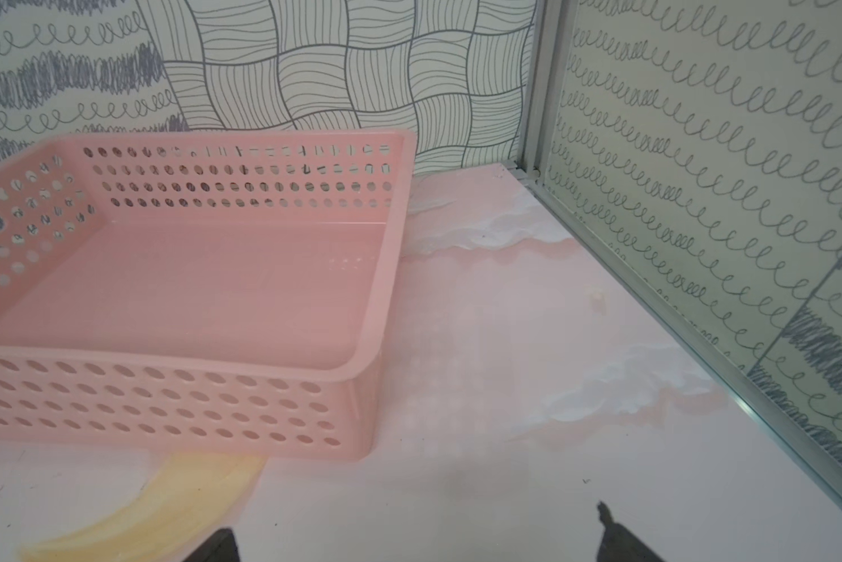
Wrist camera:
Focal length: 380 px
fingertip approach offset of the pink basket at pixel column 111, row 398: 9.7 cm
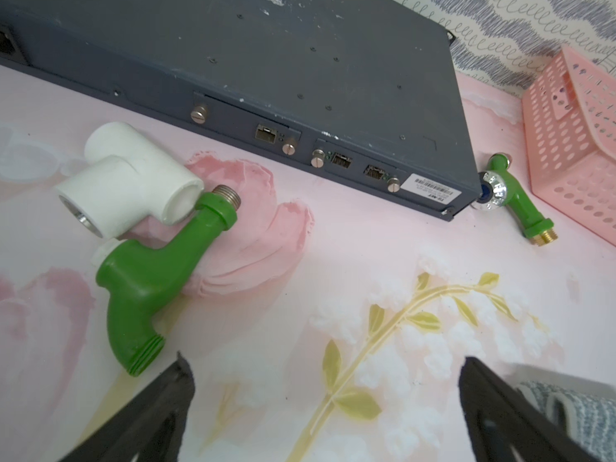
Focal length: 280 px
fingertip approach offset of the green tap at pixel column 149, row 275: 5.8 cm
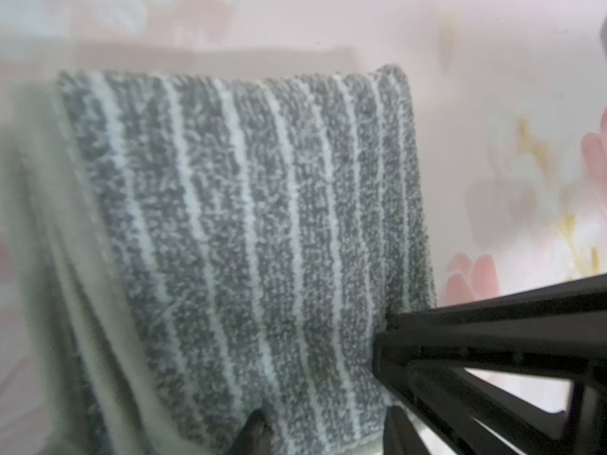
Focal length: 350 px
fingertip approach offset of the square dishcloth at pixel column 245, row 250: 2.6 cm
